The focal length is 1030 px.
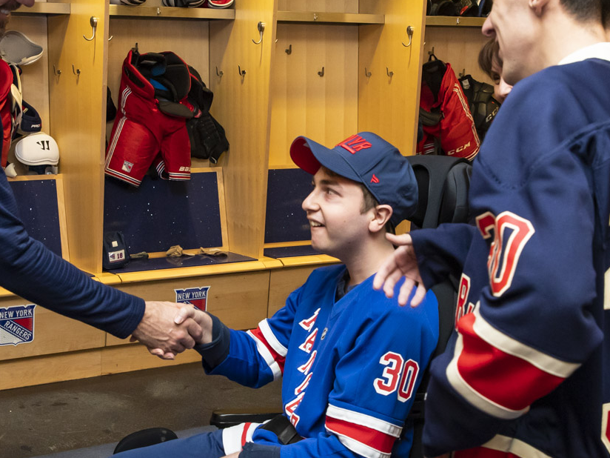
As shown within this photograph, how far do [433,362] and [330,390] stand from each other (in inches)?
30.0

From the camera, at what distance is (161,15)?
4.93 meters

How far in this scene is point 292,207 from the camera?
5710 millimetres

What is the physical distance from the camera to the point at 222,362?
7.25 ft

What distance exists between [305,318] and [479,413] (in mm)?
994

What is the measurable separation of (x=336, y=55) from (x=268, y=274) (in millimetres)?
1485

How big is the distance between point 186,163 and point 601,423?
405 cm

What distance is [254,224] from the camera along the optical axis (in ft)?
17.1

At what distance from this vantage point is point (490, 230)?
47.0 inches

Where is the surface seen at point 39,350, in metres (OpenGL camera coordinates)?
(-1.18, -0.54, -4.50)

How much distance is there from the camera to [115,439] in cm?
386

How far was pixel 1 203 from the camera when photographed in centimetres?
183

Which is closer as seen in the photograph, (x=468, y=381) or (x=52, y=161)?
(x=468, y=381)

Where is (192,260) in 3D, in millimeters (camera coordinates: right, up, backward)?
(-557, -156, -5068)

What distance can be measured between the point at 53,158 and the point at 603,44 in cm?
394

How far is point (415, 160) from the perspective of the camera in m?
2.11

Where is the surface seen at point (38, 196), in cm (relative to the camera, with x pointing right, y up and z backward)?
(-129, 16, -490)

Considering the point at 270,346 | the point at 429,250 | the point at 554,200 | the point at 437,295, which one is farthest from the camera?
the point at 270,346

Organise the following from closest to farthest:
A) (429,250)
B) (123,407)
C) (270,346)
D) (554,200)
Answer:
(554,200) < (429,250) < (270,346) < (123,407)

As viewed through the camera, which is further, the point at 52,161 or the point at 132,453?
the point at 52,161

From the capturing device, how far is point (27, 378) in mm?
4518

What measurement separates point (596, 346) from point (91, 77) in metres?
3.83
